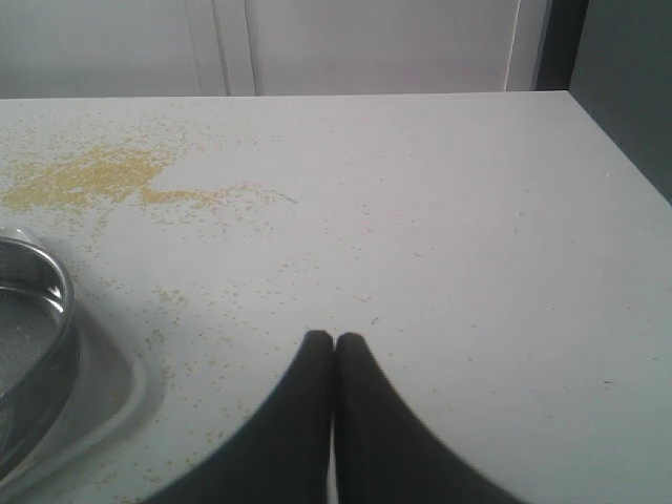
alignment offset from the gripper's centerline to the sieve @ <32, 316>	Left by 8.1 in and down by 4.3 in
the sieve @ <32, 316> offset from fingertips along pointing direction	8.6 in
